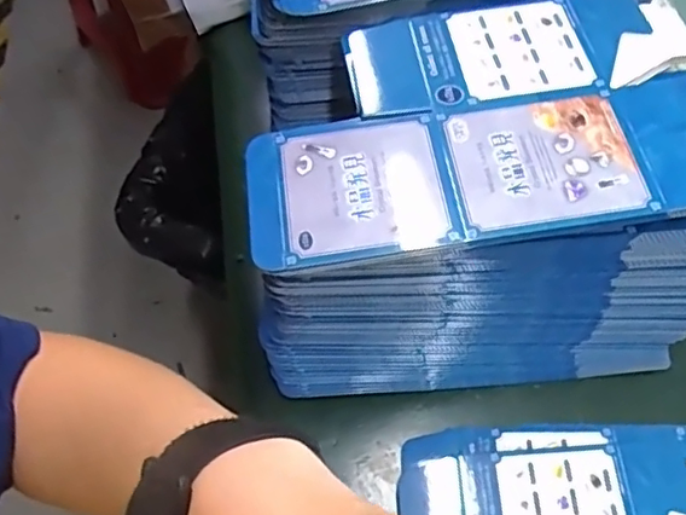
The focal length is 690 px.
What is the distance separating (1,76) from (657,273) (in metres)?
1.602

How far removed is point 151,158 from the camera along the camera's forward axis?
0.784 meters

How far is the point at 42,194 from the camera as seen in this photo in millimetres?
1405

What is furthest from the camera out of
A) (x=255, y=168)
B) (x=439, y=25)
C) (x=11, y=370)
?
(x=439, y=25)

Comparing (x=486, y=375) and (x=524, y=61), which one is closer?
(x=524, y=61)

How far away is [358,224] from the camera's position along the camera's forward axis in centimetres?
31.6

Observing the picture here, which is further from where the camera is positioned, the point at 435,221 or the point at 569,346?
the point at 569,346

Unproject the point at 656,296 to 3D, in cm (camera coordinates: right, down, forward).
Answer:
(17.3, 2.2, 36.9)

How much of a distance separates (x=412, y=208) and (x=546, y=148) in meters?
0.073

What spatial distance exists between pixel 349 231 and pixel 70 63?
1428 mm

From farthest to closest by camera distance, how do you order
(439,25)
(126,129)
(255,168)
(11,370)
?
1. (126,129)
2. (439,25)
3. (255,168)
4. (11,370)

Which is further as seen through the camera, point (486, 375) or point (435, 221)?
point (486, 375)

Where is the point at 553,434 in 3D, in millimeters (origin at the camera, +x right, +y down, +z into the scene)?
(126, 105, 398)

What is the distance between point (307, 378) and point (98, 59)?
1344 mm

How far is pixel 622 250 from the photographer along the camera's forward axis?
0.339m

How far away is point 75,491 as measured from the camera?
0.307 metres

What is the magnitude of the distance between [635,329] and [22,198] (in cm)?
130.5

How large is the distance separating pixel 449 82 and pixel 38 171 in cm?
127.3

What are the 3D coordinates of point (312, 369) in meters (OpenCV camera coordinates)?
(-0.018, 0.067, 0.411)

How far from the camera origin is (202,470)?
233mm

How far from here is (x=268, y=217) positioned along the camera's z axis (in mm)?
322

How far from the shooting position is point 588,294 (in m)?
0.369

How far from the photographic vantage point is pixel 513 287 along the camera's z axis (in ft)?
1.193
